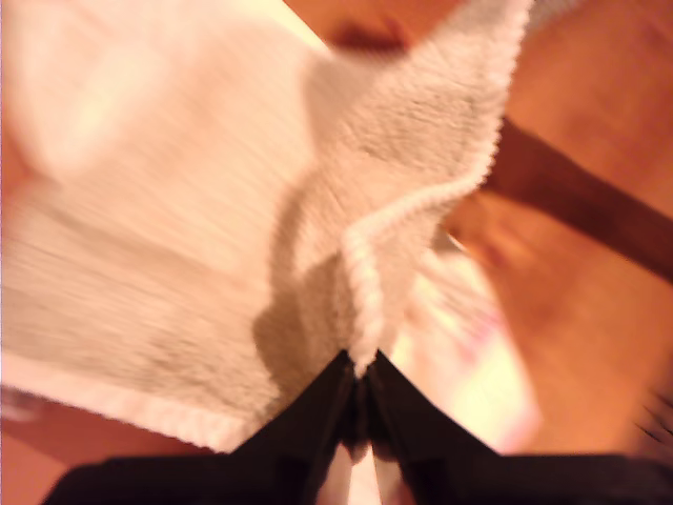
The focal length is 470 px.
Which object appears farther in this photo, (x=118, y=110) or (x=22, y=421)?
(x=118, y=110)

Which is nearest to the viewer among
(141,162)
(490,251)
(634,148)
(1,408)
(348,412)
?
(348,412)

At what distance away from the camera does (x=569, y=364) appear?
1.065 ft

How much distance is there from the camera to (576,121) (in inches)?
15.75

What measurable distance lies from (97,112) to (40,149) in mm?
39

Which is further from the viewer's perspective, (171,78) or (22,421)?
(171,78)

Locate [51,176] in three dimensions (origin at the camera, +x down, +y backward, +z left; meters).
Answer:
(-0.048, -0.269, 0.167)

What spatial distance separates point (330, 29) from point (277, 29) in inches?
1.72

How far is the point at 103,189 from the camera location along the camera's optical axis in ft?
0.889

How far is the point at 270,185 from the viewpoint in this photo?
0.299m

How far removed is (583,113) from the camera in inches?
15.96

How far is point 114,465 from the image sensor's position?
0.058 metres

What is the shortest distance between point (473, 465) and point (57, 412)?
242 mm

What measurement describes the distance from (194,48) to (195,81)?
0.026 m

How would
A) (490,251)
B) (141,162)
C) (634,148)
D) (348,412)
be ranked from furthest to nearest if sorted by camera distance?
(634,148) > (490,251) > (141,162) > (348,412)

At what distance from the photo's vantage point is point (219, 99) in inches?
12.26

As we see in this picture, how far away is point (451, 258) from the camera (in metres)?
0.324

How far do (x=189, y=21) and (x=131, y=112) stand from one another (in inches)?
3.25

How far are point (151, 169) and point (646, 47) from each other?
1.527 ft

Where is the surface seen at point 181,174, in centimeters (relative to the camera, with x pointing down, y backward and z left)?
(-5.3, -28.6, 10.0)

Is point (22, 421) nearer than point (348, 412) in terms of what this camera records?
No

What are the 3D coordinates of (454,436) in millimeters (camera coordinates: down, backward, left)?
(31, -84, -19)

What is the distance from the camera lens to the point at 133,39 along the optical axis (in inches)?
12.14
